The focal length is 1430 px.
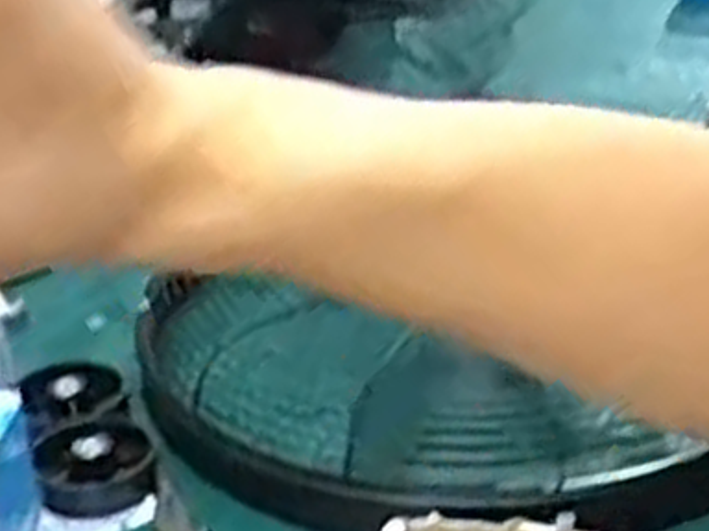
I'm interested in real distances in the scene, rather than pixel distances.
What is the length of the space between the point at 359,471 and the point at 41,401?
0.20 metres

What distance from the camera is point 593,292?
0.38m

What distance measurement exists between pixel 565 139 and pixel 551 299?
0.04 m

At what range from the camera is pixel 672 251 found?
37.5 cm

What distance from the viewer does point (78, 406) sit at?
0.85 metres

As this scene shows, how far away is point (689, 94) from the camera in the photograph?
127.5 cm

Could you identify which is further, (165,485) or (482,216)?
(165,485)

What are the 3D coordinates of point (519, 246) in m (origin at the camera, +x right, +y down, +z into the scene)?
(0.044, -0.005, 0.377)

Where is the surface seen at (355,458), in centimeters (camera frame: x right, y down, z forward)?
(0.0, 10.2, 76.0)

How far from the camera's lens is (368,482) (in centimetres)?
75.0

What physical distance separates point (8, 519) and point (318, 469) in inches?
6.28

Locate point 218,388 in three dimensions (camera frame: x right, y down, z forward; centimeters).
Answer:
(-7.6, 6.9, 81.2)

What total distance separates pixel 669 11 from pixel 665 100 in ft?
0.72

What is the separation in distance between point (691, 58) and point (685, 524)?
0.71 meters

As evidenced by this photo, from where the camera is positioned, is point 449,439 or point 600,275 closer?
point 600,275

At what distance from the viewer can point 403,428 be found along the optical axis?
0.76m

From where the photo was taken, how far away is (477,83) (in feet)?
4.19

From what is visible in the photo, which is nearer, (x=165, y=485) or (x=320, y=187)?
(x=320, y=187)

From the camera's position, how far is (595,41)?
151.9cm

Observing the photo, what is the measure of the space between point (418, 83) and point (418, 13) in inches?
3.25

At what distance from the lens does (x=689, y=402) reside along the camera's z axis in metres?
0.39
